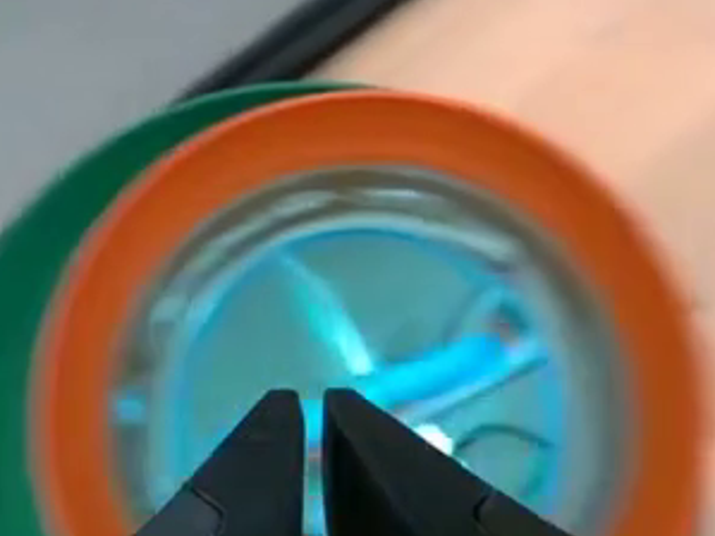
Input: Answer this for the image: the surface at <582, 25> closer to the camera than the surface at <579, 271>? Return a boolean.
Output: false
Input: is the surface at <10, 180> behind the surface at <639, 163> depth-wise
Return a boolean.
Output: true
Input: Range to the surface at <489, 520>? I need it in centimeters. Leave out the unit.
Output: 7.0
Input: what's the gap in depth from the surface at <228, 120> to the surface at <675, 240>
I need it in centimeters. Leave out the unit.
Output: 4.0
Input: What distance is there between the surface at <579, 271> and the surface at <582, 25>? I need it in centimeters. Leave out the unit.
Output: 13.3
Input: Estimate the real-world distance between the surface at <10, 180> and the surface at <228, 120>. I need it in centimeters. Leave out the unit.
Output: 111.7
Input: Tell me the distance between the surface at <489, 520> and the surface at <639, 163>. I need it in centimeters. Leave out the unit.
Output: 27.2
